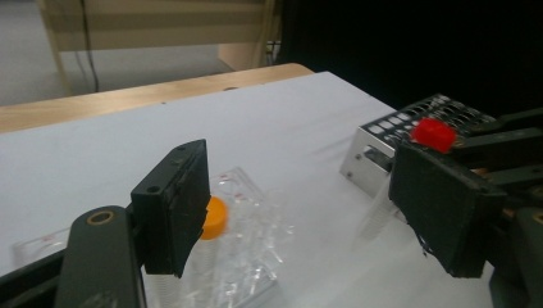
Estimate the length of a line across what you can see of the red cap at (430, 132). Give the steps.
Actual span ≈ 2.0 cm
Edges: (417, 126), (451, 143)
Span in the image = √((451 − 417)² + (143 − 126)²) = 38 px
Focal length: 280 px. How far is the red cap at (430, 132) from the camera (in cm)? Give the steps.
Distance from the camera = focal length × actual span ÷ span in the image = 280 × 2.0 ÷ 38 = 14.7 cm
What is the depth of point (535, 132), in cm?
17.6
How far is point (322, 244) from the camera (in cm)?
28.4
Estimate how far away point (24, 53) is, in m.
1.931
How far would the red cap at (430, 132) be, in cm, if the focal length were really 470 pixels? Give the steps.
Distance from the camera = focal length × actual span ÷ span in the image = 470 × 2.0 ÷ 38 = 24.7 cm
